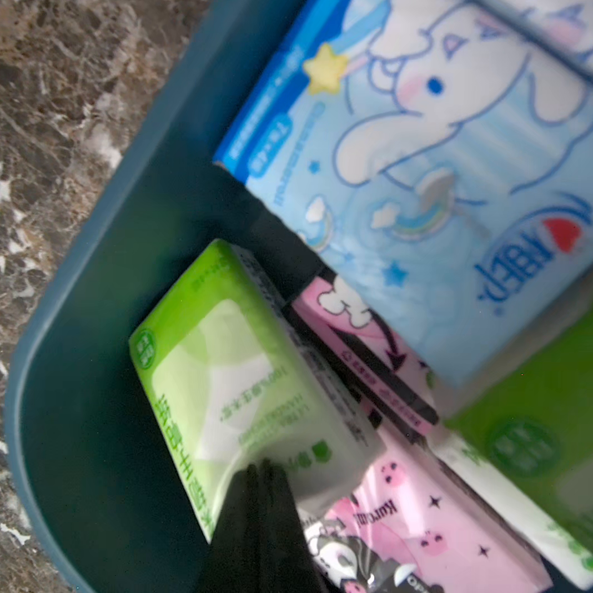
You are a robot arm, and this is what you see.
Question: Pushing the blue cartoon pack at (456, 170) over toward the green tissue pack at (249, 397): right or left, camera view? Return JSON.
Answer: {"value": "left"}

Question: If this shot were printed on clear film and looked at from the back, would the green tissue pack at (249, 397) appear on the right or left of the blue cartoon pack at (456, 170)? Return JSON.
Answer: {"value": "right"}

